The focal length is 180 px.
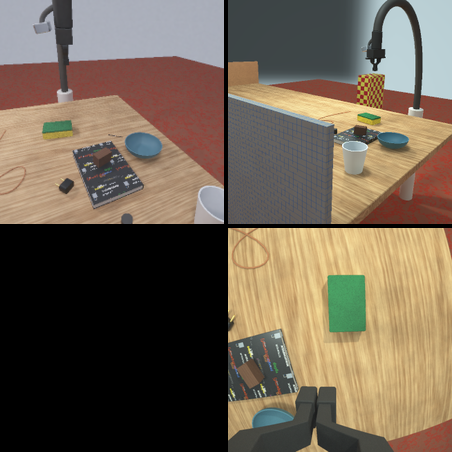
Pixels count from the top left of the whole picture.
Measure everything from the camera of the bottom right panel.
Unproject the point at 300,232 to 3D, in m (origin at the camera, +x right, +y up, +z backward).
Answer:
(-0.082, 0.229, -0.322)

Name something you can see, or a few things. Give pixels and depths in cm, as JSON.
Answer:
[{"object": "sponge", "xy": [346, 303], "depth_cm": 32.6}, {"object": "book", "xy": [265, 359], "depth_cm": 35.5}, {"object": "block", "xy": [250, 373], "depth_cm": 32.4}]

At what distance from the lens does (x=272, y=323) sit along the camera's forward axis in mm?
357

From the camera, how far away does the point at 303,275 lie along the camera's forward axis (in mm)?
342

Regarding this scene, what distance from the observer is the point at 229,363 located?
0.352 m

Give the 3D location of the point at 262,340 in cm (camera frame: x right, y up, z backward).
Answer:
(-16.2, 0.0, -34.7)

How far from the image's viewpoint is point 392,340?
38.1 centimetres

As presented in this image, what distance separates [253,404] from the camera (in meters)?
0.393

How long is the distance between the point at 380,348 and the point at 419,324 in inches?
4.27

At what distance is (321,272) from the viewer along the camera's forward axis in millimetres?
344

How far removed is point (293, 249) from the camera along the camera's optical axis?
330 mm

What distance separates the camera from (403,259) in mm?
347
